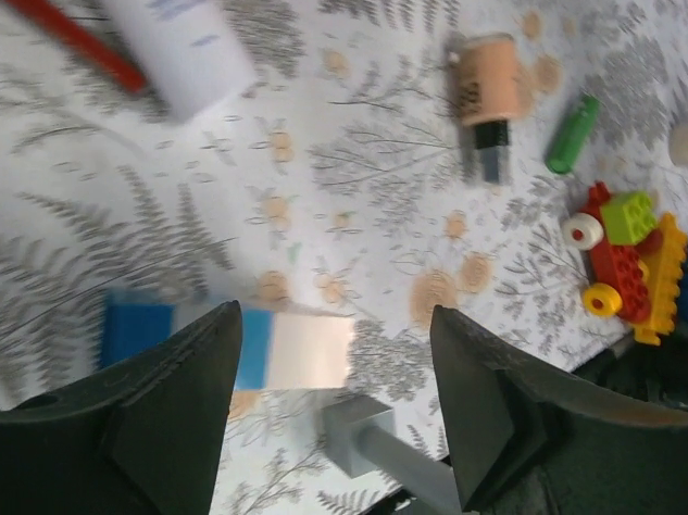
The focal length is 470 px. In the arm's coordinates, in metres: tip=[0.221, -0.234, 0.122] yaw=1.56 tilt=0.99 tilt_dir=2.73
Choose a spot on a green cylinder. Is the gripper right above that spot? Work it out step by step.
Green cylinder: at (576, 126)
Spot straight below the gripper: (277, 305)
Offset right in the image ≈ 0.269 m
Offset up in the image ≈ 0.124 m
Image right, in the arm's axes = (cos(yaw), sin(yaw)) = (cos(1.56), sin(1.56)) = (0.011, 1.000)
Image up, in the arm's axes = (-sin(yaw), cos(yaw)) = (-1.000, 0.011)
Move = offset right × image right + offset up × image up = 0.269 × (0.011, 1.000) + 0.124 × (-1.000, 0.011) = (-0.121, 0.270) m
Target = tip + move = (0.221, -0.234) + (-0.121, 0.270) = (0.100, 0.036) m
Length of the move = √((-0.121)² + 0.270²) = 0.296 m
Lined up (within 0.02 m)? 0.296 ≥ 0.02, so no
